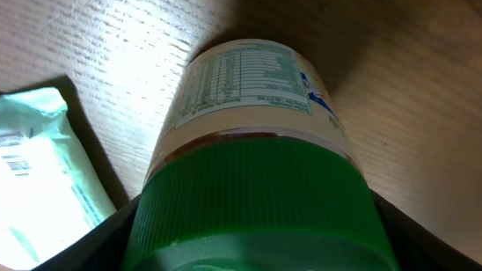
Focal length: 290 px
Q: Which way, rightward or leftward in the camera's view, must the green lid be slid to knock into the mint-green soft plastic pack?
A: Leftward
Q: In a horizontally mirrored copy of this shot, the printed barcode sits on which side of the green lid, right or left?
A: Right
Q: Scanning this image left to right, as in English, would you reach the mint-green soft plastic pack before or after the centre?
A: Before
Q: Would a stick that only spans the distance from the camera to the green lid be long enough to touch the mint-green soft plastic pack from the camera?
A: No
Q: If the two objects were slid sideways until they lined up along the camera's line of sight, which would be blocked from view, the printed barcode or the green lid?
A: The printed barcode
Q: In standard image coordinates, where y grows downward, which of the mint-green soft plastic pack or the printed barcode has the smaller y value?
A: The printed barcode
